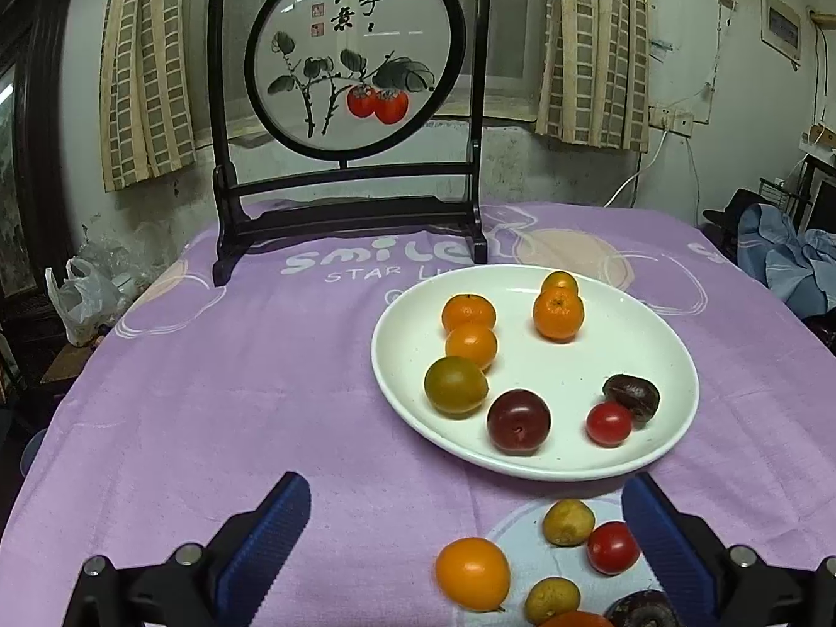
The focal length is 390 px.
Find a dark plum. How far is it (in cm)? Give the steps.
Pixel: (518, 420)
Opposite edges: (487, 422), (550, 422)
Size in pixels = 550 − 487 = 63 px
Physical size ≈ 3.7 cm
Depth = focal length × physical size / size in pixels = 390 × 3.7 / 63 = 22.9 cm
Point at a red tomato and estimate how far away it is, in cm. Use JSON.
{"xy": [612, 547], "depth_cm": 17.4}
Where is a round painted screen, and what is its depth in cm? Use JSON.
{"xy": [351, 90], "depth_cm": 36.7}
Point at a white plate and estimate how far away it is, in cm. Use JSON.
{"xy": [666, 335], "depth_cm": 31.2}
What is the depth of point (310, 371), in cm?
29.7
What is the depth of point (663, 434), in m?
0.235
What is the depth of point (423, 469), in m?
0.234
